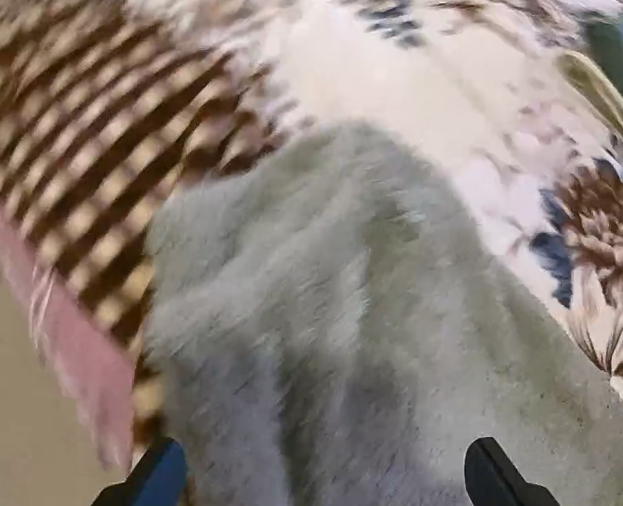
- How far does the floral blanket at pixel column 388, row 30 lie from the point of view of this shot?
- 334 millimeters
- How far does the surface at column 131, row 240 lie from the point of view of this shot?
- 225 millimeters
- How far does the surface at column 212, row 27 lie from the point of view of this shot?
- 301 millimeters
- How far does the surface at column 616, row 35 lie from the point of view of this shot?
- 308 millimeters
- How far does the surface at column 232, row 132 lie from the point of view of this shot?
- 259 millimeters
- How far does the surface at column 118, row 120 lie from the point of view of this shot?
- 250 millimeters
